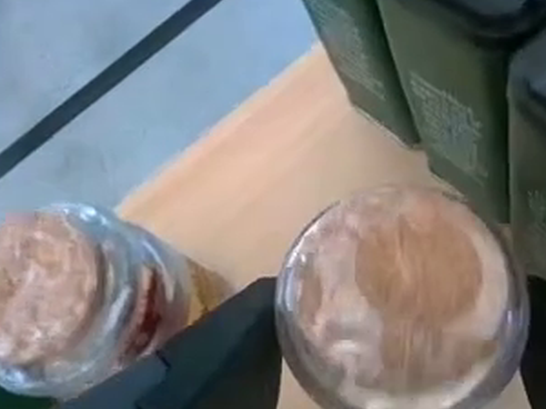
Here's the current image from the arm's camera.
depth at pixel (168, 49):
1.51 metres
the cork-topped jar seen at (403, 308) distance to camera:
0.08 metres
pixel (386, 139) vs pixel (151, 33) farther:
pixel (151, 33)
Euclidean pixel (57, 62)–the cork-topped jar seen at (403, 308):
1.70 metres
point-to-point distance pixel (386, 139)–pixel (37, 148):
1.52 metres
